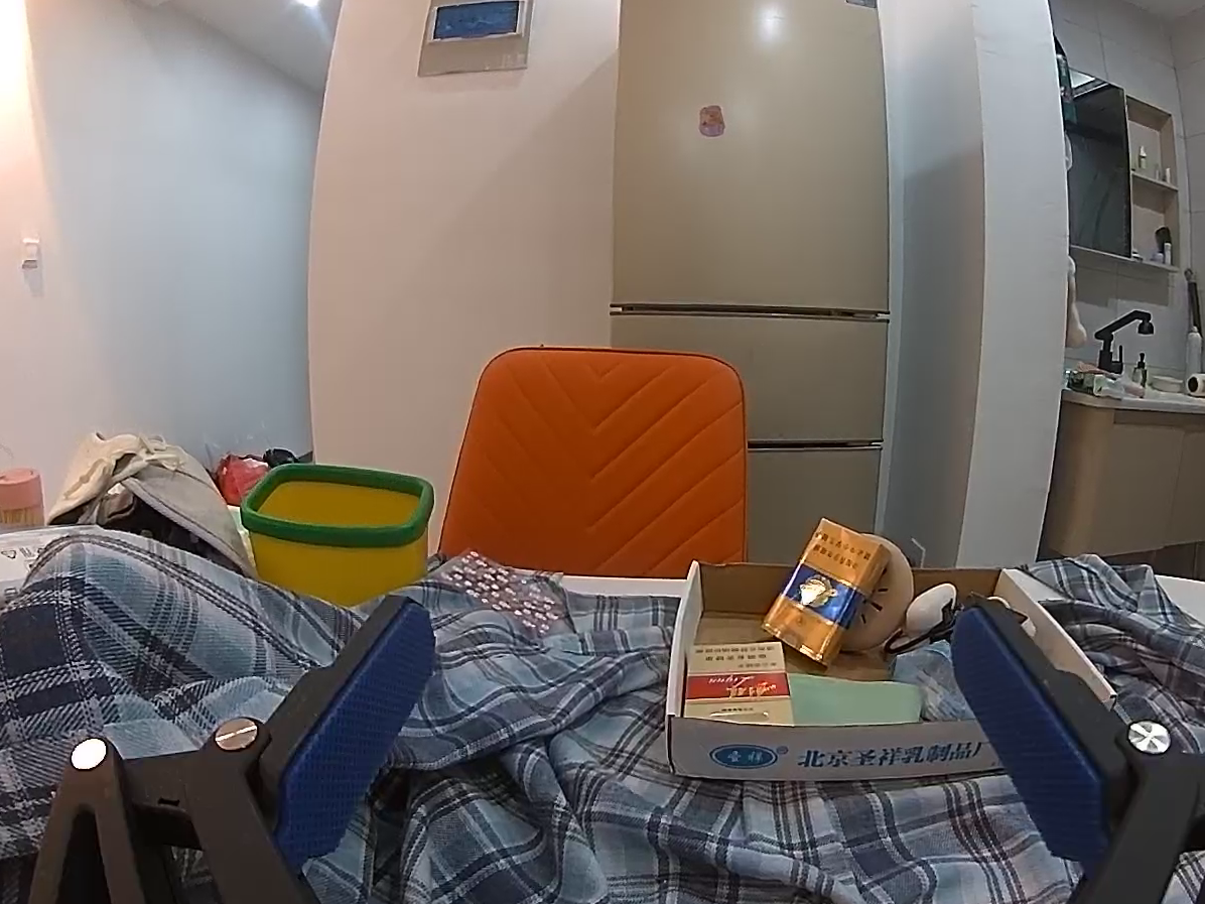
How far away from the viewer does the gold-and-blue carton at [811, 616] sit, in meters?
I'd say 0.378 meters.
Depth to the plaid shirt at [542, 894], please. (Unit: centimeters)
18.7 centimeters from the camera.
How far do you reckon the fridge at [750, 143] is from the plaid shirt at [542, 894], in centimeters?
approx 111.3 centimeters
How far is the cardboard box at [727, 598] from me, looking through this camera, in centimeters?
Approximately 43.7 centimeters.
